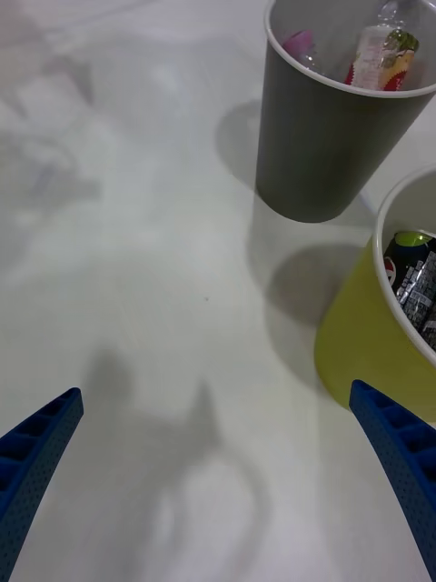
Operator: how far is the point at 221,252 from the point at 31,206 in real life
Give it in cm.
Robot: 28.1cm
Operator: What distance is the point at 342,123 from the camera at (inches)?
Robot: 14.0in
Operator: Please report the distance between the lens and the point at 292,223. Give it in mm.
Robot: 532mm
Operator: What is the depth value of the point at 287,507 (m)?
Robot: 0.375m
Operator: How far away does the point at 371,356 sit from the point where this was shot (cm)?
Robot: 28.8cm
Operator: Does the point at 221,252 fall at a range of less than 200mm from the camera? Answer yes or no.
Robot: no
